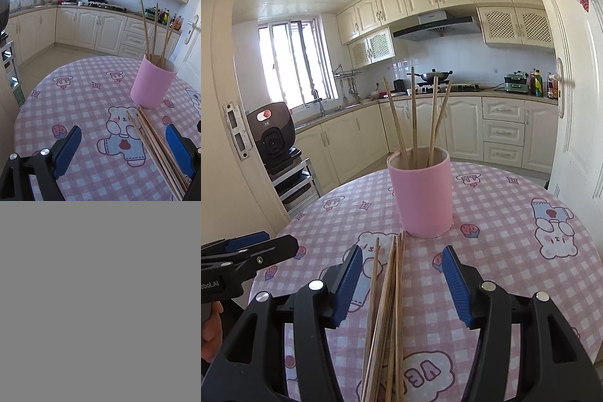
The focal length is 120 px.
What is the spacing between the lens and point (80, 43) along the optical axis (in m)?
1.934

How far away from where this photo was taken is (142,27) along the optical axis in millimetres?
1467

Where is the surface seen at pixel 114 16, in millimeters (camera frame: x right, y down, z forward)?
(143, -1197, 1478)

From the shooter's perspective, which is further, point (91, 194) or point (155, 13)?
point (155, 13)

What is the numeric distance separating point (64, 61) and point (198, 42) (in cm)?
164.4

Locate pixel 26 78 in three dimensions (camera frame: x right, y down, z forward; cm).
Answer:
(-94.8, -24.7, 134.8)

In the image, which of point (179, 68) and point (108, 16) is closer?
point (179, 68)

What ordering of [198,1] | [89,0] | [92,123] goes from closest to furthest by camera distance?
[92,123] → [198,1] → [89,0]

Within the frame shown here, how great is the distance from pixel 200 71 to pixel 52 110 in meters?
0.738

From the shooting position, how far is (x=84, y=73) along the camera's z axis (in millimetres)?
345

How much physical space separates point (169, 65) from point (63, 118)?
25.7 centimetres

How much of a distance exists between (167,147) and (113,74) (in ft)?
0.819

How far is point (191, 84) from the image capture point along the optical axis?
1.942ft

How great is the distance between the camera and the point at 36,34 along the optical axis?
4.778 feet

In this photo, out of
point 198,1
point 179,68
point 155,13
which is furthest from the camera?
point 155,13

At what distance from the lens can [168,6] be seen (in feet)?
4.715

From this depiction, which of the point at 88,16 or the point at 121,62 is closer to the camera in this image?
the point at 121,62

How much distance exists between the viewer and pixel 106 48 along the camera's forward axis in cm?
186.8

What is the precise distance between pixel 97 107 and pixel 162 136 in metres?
0.148

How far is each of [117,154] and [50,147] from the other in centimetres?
11.3

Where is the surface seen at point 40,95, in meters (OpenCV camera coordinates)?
(-0.141, -0.009, 0.264)

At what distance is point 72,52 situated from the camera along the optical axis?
6.383ft

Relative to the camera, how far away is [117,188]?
0.499 feet
